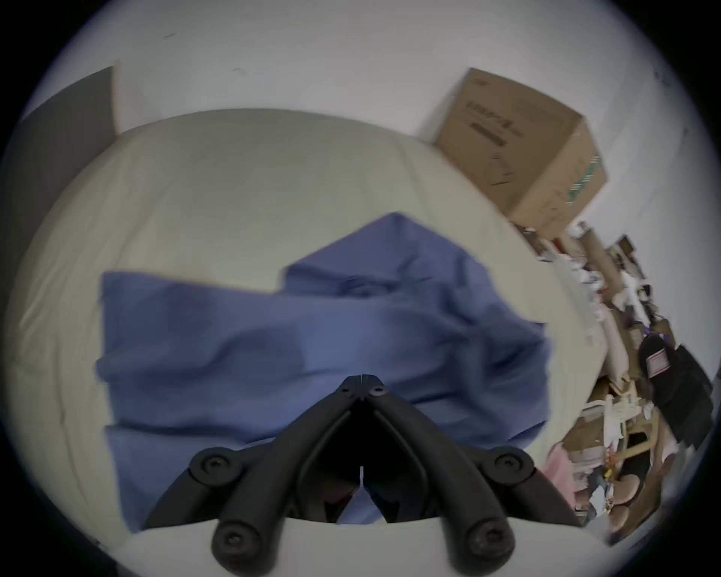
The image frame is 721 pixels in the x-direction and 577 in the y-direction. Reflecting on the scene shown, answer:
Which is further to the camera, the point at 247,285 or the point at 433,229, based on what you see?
the point at 433,229

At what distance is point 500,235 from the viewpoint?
485mm

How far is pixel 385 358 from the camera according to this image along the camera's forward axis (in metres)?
0.191

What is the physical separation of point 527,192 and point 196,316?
84.2 centimetres

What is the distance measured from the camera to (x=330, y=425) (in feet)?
0.222

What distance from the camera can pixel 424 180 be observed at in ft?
1.641

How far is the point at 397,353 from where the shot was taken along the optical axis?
0.195 metres

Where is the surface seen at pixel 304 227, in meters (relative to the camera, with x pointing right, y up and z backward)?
(-0.075, 0.083, -0.270)

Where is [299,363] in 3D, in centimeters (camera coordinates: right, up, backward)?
(-5.3, -6.3, -17.1)

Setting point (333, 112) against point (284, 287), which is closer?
point (284, 287)

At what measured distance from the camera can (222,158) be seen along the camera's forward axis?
0.313m

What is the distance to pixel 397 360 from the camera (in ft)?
0.631

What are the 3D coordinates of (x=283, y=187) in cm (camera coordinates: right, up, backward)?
(-12.5, 16.5, -30.7)

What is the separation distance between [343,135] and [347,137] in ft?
0.066

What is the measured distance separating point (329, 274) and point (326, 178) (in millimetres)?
229

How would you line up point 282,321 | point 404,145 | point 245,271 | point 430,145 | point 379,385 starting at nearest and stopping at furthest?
point 379,385 → point 282,321 → point 245,271 → point 404,145 → point 430,145

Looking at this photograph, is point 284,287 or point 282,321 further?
point 284,287

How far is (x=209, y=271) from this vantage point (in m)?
0.194

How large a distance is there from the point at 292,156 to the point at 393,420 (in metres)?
0.472

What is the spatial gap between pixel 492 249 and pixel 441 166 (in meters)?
0.428

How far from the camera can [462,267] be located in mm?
308

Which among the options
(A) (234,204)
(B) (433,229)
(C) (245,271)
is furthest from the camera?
(B) (433,229)

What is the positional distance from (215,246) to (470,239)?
1.456 ft
